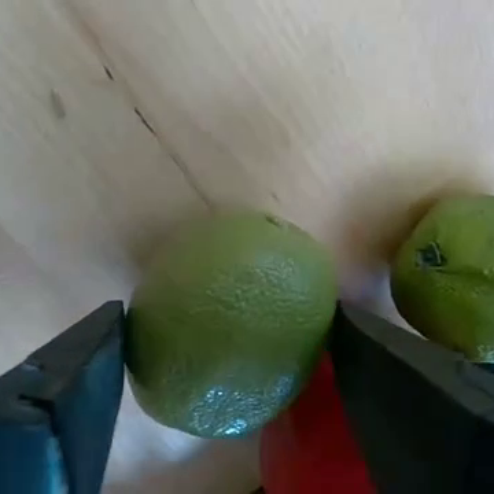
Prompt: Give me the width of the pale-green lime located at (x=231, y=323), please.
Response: ~42 millimetres

